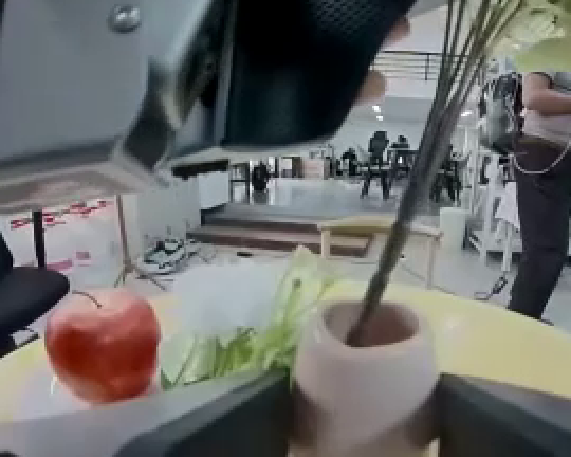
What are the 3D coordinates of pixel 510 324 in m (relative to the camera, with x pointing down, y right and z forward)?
(0.108, 0.235, 0.278)

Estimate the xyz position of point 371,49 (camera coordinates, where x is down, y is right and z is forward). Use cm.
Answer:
(-6.9, 3.0, 10.9)

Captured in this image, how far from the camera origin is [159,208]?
2.821 m

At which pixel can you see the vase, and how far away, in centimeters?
(360,424), 6.3 centimeters

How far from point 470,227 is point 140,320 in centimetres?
315.4

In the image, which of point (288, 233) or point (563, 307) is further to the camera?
point (288, 233)

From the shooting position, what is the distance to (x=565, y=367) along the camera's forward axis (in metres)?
0.202

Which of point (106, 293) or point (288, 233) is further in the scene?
point (288, 233)

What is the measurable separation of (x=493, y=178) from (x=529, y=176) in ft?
4.306

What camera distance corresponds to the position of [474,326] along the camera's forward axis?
0.934ft

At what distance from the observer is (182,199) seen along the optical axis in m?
3.135

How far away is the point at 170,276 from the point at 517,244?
2722 millimetres

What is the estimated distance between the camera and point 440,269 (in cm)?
227.9

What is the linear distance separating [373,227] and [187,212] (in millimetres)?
2570

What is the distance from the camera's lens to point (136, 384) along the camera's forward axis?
0.202 meters

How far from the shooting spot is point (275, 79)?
0.112m

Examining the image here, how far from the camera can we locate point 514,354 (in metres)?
0.234

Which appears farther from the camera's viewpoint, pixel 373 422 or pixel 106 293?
pixel 106 293
